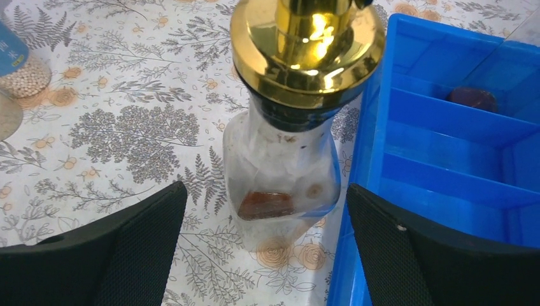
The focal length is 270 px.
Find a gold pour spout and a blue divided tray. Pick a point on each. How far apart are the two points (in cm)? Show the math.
Gold pour spout: at (308, 43), depth ≈ 5.5 cm
Blue divided tray: at (447, 157), depth ≈ 33.6 cm
Difference across the image ≈ 21.2 cm
Depth difference = 33.6 - 5.5 = 28.1 cm
Distance = √(difference across the image² + depth difference²) = √(21.2² + 28.1²) = 35.2 cm
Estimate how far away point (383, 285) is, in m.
0.106
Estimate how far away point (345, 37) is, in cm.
5.5
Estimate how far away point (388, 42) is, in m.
0.299
